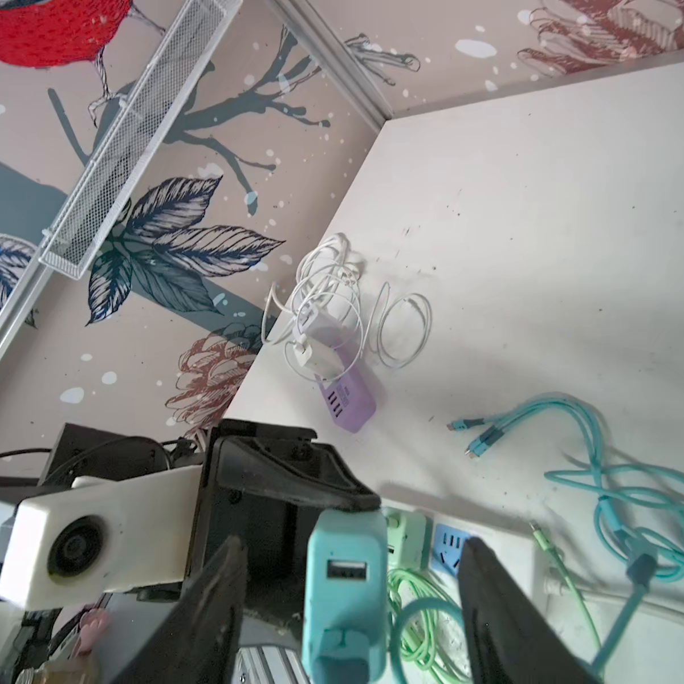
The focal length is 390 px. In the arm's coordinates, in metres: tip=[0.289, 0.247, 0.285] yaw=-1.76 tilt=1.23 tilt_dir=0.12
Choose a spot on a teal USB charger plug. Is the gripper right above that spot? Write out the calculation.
Teal USB charger plug: at (345, 564)
Where the gripper would land: (614, 611)
Error right in the image ≈ -0.021 m
Error up in the image ≈ 0.003 m
Image right, in the arm's axes = (cos(yaw), sin(yaw)) = (cos(-1.76), sin(-1.76)) = (-0.188, -0.982)
Image up, in the arm's axes = (-sin(yaw), cos(yaw)) = (0.982, -0.188)
Move = error right * image right + error up * image up = -0.021 * (-0.188, -0.982) + 0.003 * (0.982, -0.188) = (0.007, 0.020) m
Target = tip + move = (0.289, 0.247) + (0.007, 0.020) = (0.296, 0.267) m
Length of the move = sqrt(0.007^2 + 0.020^2) = 0.021 m
Lined up (within 0.02 m)? 0.021 >= 0.02, so no
